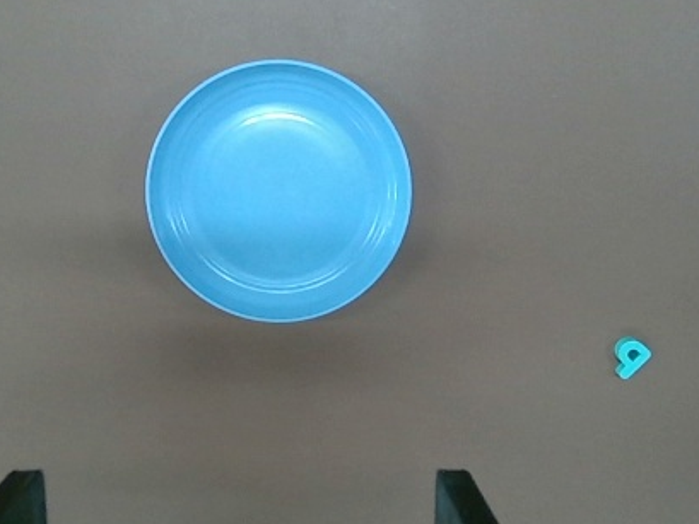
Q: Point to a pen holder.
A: Pen holder not found
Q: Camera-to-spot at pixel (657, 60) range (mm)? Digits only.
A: 519
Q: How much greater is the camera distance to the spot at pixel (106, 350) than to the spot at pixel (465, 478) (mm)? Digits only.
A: 381
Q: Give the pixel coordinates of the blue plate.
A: (281, 192)
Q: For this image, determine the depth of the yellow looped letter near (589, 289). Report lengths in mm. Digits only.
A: Yellow looped letter not visible
